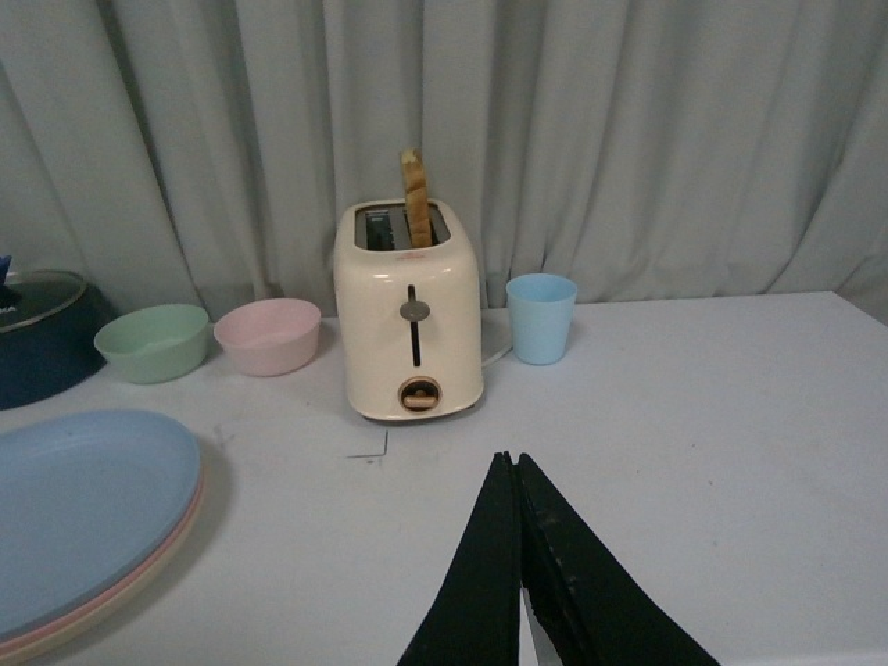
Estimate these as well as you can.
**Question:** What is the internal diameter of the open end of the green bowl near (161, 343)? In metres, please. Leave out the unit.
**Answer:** 0.109

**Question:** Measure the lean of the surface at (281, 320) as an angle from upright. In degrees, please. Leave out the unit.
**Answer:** 35

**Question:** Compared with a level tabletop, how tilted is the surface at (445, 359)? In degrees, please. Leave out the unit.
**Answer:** 85

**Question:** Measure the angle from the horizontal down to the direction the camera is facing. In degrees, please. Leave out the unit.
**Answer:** 29

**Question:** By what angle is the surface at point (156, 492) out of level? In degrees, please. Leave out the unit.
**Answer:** 11

